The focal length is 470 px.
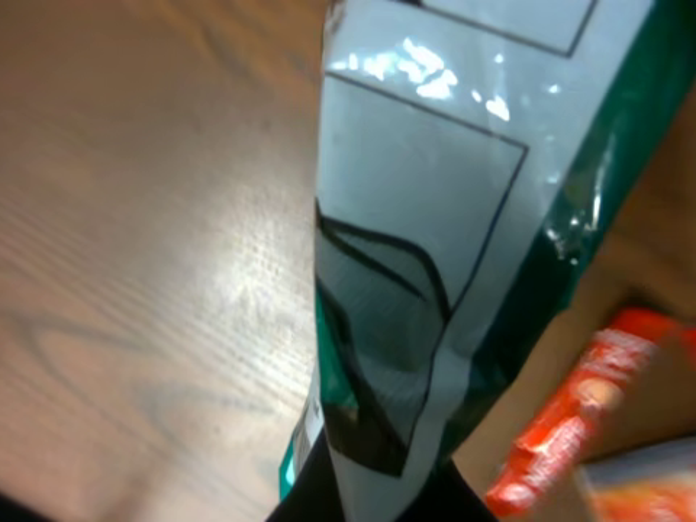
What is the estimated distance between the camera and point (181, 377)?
0.309 meters

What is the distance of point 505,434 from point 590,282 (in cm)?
10.5

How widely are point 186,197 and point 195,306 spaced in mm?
67

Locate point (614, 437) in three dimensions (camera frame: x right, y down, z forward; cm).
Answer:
(15.2, 10.0, 26.0)

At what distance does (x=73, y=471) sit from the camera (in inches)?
14.18

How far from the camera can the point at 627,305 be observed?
0.771 ft

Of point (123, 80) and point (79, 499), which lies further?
point (79, 499)

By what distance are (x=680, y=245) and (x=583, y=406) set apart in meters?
0.096

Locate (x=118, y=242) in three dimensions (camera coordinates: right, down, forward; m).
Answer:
(-0.137, -0.011, 0.285)

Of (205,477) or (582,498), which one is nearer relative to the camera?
(582,498)

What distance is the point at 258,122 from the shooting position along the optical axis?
244 mm

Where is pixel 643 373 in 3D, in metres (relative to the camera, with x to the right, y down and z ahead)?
(0.158, 0.060, 0.245)

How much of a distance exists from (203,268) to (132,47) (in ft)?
0.403

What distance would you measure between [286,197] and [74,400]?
0.728 feet

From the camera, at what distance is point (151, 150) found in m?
0.261

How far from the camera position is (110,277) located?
11.59 inches

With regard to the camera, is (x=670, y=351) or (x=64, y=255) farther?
(x=64, y=255)

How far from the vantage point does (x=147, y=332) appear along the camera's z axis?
0.995 ft

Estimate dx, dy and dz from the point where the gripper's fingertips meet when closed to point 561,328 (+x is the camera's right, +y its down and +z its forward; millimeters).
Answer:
(111, 2, 152)

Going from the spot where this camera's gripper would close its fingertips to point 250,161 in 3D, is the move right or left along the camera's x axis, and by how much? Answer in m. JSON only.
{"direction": "left", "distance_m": 0.055}

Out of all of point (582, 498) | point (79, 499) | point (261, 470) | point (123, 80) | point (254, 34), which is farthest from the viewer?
point (79, 499)

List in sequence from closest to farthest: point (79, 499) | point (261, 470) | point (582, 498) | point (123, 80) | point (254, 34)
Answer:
point (254, 34), point (123, 80), point (582, 498), point (261, 470), point (79, 499)

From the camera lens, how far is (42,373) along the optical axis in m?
0.333

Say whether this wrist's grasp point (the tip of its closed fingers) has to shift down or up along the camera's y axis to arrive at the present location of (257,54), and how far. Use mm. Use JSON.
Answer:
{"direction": "up", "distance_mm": 137}

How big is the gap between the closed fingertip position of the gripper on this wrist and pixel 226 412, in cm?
24.0

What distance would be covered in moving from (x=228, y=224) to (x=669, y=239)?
228 millimetres

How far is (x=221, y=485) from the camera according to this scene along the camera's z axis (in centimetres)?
33.4
